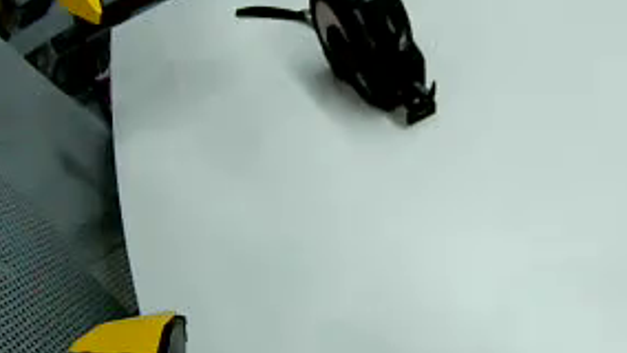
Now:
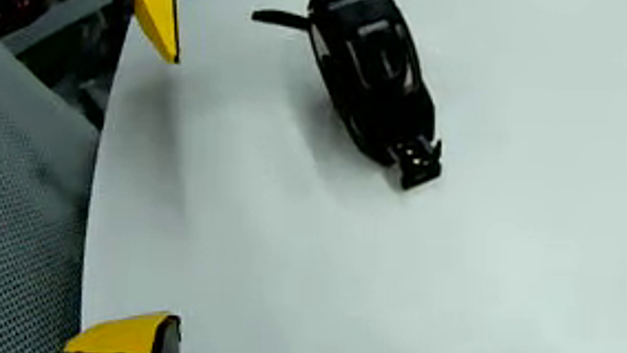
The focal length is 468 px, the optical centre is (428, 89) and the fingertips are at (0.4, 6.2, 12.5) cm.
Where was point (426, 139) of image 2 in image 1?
[420, 84]
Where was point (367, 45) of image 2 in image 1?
[372, 10]
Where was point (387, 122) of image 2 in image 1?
[390, 71]
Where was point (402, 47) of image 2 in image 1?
[398, 11]
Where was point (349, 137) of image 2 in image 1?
[355, 92]
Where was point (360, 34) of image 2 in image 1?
[366, 1]
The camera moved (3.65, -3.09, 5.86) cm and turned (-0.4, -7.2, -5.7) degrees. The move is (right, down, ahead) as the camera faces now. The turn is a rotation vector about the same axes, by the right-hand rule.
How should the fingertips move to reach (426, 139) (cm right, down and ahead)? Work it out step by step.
Same point in image 1: (420, 84)
Lens distortion: small
Corrected for the turn = (420, 84) rotated by (0.4, 7.2, 5.7) degrees = (480, 83)
Disparity in y = 83 - 139 = -56 px
Pixels from centre = 83 - 89 = -6 px
Depth = (focal length * move down - pixels from centre * move ahead) / disparity = (468 * (-3.09) - (-6) * 5.86) / (-56) = (-1446.12 - (-35.16)) / (-56) = -1410.96 / (-56) = 25.2 cm
Right of the camera = (x - centre x) * depth / focal length = (426 - 428) * 25.2 / 468 = -0.1 cm
Down from the camera = (y - centre y) * depth / focal length = (139 - 89) * 25.2 / 468 = 2.7 cm
Offset = (right, down, depth) - fingertips = (-0.1, 2.7, 25.2) - (0.4, 6.2, 12.5) = (-0.5, -3.5, 12.7) cm
Between the fingers? no
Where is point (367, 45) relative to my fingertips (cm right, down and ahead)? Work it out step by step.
Same point in image 1: (372, 10)
Lens distortion: small
Corrected for the turn = (372, 10) rotated by (0.4, 7.2, 5.7) degrees = (439, 5)
Disparity in x = 439 - 367 = 72 px
Pixels from centre = 439 - 428 = 11 px
Depth = (focal length * move right - pixels from centre * move ahead) / disparity = (468 * 3.65 - 11 * 5.86) / 72 = (1708.2 - 64.46) / 72 = 1643.74 / 72 = 22.8 cm
Right of the camera = (x - centre x) * depth / focal length = (367 - 428) * 22.8 / 468 = -3.0 cm
Down from the camera = (y - centre y) * depth / focal length = (45 - 89) * 22.8 / 468 = -2.1 cm
Offset = (right, down, depth) - fingertips = (-3.0, -2.1, 22.8) - (0.4, 6.2, 12.5) = (-3.4, -8.3, 10.3) cm
Between the fingers? no
